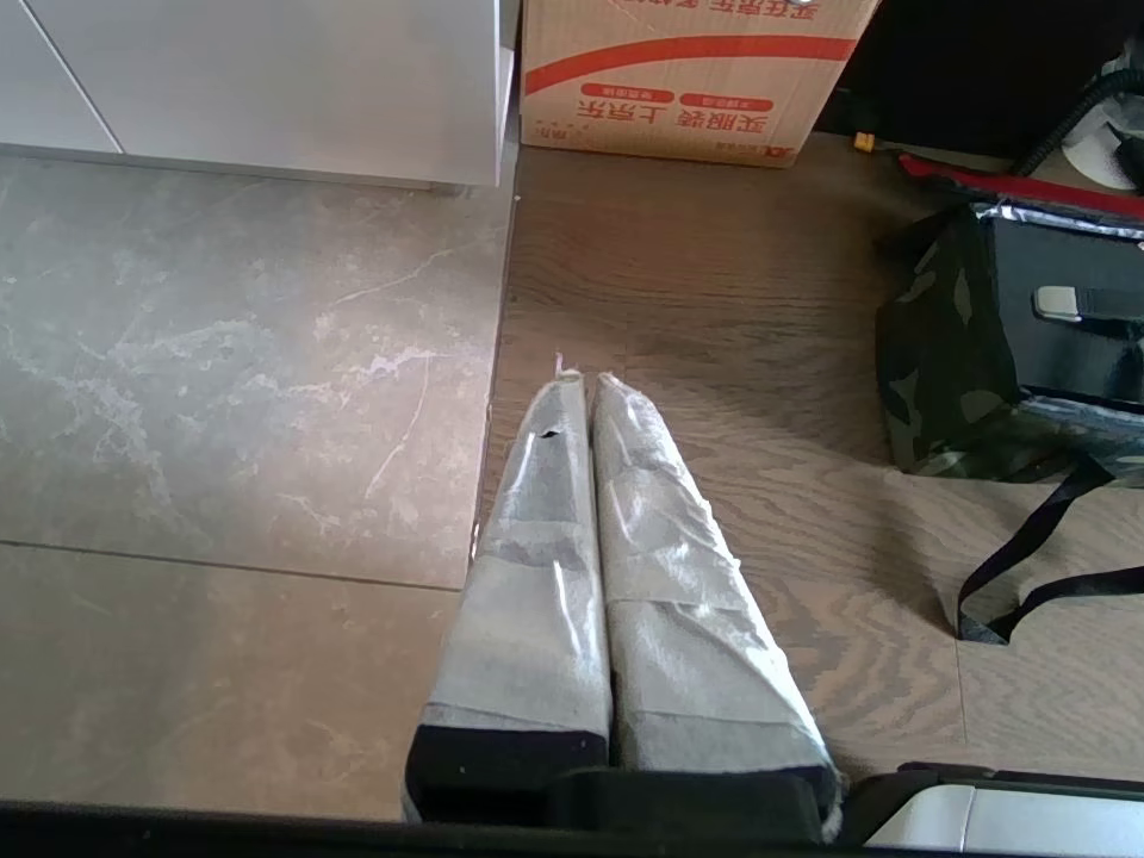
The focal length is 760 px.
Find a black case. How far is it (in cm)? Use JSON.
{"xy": [1096, 347], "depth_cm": 60.9}
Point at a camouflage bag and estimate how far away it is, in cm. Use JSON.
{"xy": [943, 356], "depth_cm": 65.7}
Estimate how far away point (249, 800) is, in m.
0.612
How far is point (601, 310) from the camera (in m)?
0.786
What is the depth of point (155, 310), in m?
0.774
